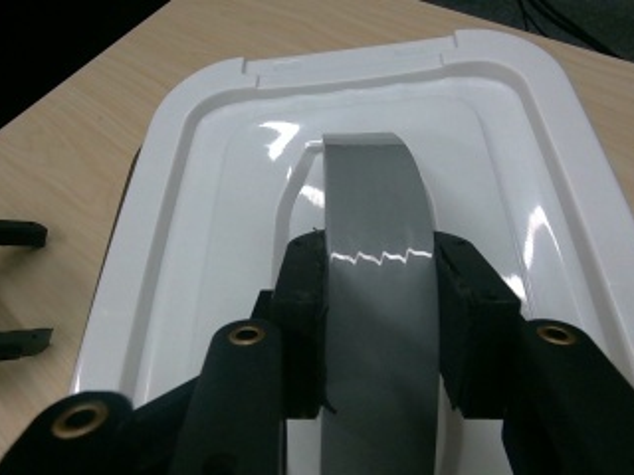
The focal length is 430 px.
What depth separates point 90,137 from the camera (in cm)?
42.4

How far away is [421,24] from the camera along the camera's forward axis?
423mm

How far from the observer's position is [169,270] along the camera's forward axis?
148 millimetres

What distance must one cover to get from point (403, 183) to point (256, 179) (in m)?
0.084

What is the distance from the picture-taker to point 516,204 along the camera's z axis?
0.139 meters

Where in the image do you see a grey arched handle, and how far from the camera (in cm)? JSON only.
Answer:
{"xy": [375, 260], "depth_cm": 8.6}

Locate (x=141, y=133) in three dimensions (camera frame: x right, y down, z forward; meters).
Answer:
(-0.165, -0.098, 0.414)

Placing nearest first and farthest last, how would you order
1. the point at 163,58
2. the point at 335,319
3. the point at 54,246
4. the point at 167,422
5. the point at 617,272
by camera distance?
the point at 167,422 < the point at 335,319 < the point at 617,272 < the point at 54,246 < the point at 163,58

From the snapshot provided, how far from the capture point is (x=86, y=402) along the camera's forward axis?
60 millimetres

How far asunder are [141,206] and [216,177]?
0.030 metres

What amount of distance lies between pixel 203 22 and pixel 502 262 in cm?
47.9

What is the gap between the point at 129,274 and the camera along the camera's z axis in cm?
14.2

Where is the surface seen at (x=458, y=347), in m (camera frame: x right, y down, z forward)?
(0.025, 0.019, 0.073)

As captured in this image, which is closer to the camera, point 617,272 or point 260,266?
point 617,272

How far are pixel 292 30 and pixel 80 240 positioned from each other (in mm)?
292

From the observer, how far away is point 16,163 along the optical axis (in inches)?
16.71

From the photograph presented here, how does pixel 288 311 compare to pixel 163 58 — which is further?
pixel 163 58

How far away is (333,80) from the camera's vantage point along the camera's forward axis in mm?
180
